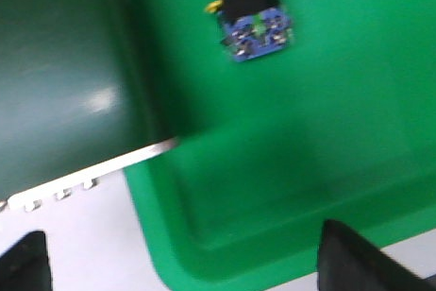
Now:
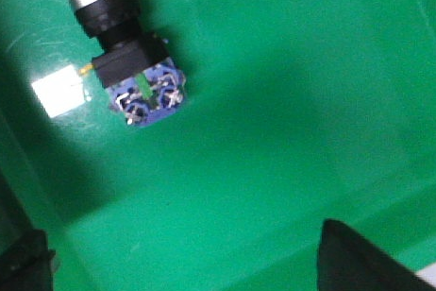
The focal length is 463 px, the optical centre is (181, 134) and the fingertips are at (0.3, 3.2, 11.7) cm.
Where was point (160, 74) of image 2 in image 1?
[273, 17]
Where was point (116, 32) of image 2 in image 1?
out of view
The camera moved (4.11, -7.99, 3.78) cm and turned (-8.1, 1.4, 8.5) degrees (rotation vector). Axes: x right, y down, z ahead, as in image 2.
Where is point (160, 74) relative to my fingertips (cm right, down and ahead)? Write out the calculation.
Match in image 1: (273, 17)
Lens distortion: small
With the camera's turn undone = (273, 17) rotated by (8.1, -1.4, -8.5) degrees = (241, -67)
Parallax in y = -67 - 74 = -141 px
Pixels from centre = -67 - 134 = -201 px
Depth = (focal length * move down - pixels from centre * move ahead) / parallax = (463 * (-7.99) - (-201) * 3.78) / (-141) = (-3699.37 - (-759.78)) / (-141) = -2939.59 / (-141) = 20.8 cm
Right of the camera = (x - centre x) * depth / focal length = (160 - 181) * 20.8 / 463 = -0.9 cm
Down from the camera = (y - centre y) * depth / focal length = (74 - 134) * 20.8 / 463 = -2.7 cm
From the fingertips = (right, down, depth) - fingertips = (-0.9, -2.7, 20.8) - (0.3, 3.2, 11.7) = (-1.2, -5.9, 9.1) cm
Would closing now pinch that exact spot? no
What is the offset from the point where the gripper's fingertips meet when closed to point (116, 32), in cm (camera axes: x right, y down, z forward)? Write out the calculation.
Match in image 1: out of view, so can't triangulate
Estimated depth ~ 20.5 cm
Right of the camera = (x - centre x) * depth / focal length = (116 - 181) * 20.5 / 463 = -2.9 cm
Down from the camera = (y - centre y) * depth / focal length = (32 - 134) * 20.5 / 463 = -4.5 cm
From the fingertips = (right, down, depth) - fingertips = (-2.9, -4.5, 20.5) - (0.3, 3.2, 11.7) = (-3.2, -7.7, 8.8) cm
Would closing now pinch that exact spot? no
